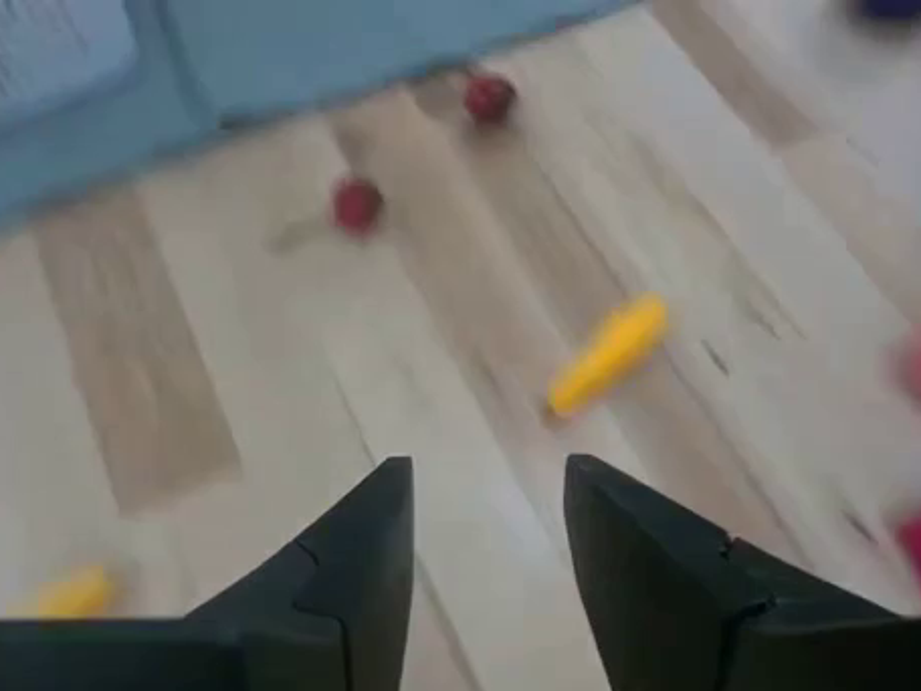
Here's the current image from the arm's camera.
Current distance from fingertips to the small red fruit at x=491, y=91? Report lengths in mm.
Estimated at 229 mm.
